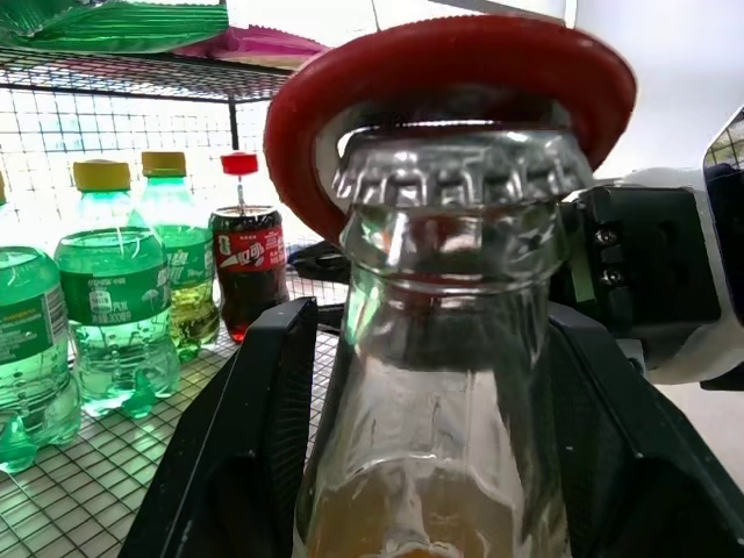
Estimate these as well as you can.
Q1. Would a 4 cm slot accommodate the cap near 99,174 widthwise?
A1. Yes

